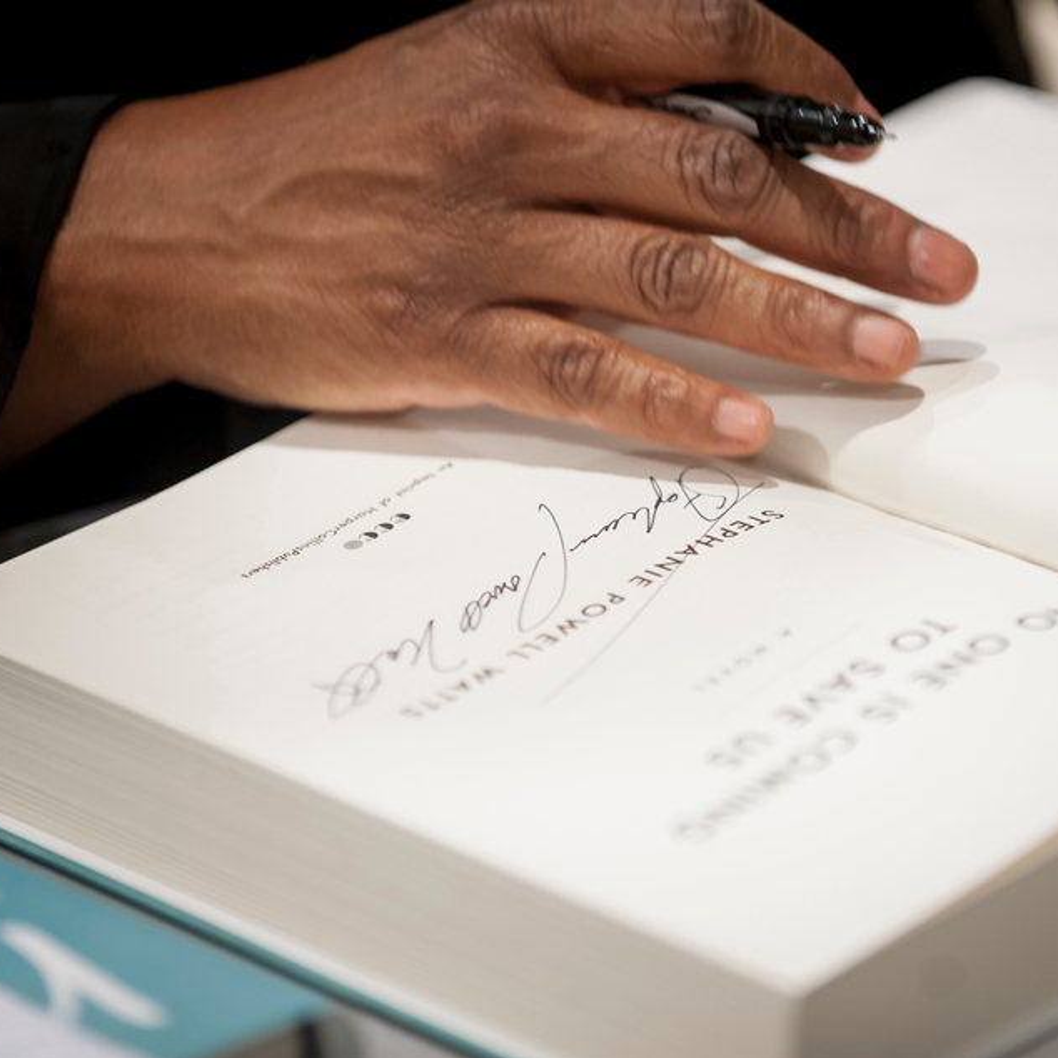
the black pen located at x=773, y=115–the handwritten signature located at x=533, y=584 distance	12.4 centimeters
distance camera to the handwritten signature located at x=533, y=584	36.1 centimeters
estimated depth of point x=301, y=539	37.9 centimeters
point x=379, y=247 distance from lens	43.4 centimeters
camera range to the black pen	42.6 centimeters
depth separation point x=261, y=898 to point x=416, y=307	10.1 centimeters
